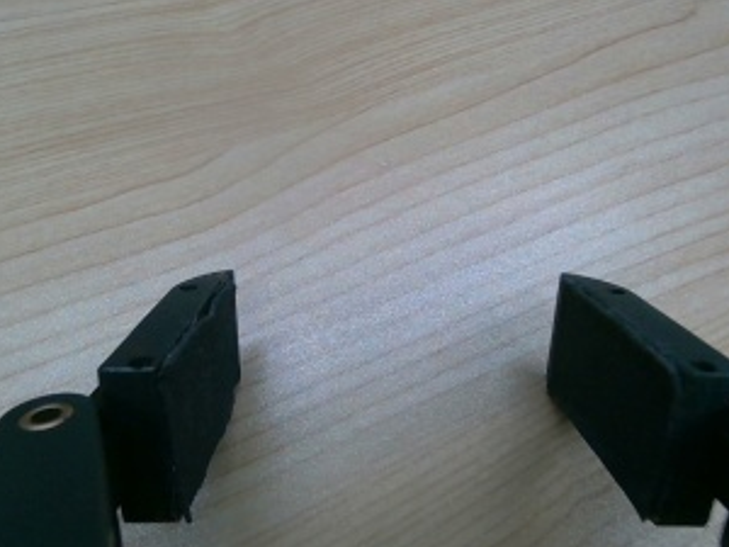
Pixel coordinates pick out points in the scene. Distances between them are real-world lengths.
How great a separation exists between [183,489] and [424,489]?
45 millimetres

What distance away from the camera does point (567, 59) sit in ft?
0.517

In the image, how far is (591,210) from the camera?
0.129m

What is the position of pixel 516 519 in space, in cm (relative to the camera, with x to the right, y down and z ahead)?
(2.7, 4.3, 9.3)

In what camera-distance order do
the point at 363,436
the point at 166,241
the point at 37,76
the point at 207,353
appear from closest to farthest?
the point at 207,353 → the point at 363,436 → the point at 166,241 → the point at 37,76

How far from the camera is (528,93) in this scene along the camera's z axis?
5.88 inches

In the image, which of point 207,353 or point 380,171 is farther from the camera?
point 380,171

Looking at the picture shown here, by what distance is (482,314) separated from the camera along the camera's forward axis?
11.3cm

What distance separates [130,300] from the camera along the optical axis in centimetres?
11.1

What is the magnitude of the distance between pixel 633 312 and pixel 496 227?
0.052 metres

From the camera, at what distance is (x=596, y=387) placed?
0.257ft

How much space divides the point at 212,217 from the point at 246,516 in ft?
0.217

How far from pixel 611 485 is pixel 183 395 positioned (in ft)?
0.255

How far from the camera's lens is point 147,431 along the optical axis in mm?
63

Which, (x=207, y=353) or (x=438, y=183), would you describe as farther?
(x=438, y=183)

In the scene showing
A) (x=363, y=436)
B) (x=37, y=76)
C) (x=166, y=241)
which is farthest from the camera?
(x=37, y=76)

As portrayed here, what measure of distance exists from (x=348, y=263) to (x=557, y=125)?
71 millimetres

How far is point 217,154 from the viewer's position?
0.437ft

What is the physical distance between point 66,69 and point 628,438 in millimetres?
165

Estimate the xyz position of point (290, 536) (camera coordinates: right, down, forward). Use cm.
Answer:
(-1.3, 4.5, 9.0)

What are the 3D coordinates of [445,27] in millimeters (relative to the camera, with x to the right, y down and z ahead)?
(25, -76, 163)

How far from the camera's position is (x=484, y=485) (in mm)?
96

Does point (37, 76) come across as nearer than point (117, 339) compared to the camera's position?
No
